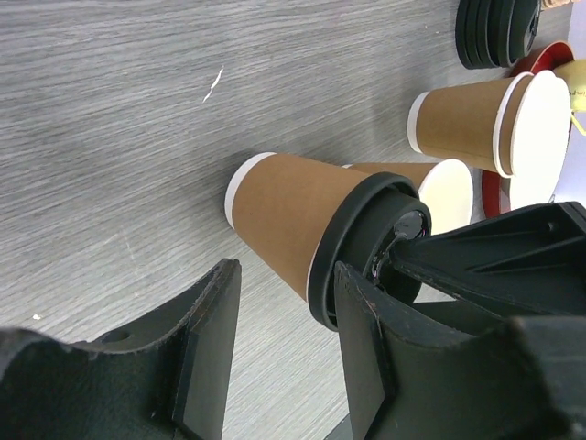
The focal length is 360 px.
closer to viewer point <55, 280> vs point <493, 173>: Point <55, 280>
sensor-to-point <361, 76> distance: 296 mm
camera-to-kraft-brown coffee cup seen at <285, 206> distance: 189 mm
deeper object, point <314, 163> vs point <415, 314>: Point <314, 163>
